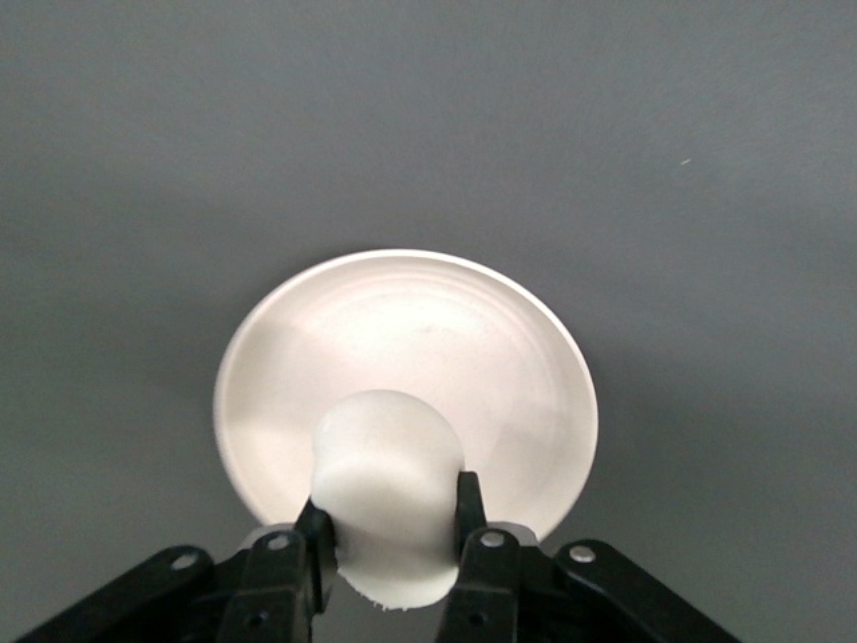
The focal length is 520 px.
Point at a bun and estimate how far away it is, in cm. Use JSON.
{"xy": [384, 469], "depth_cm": 13.4}
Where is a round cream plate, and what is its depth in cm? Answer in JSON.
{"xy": [522, 377], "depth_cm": 28.5}
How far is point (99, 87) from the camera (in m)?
0.251
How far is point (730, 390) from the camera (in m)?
0.294
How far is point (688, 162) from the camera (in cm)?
25.3
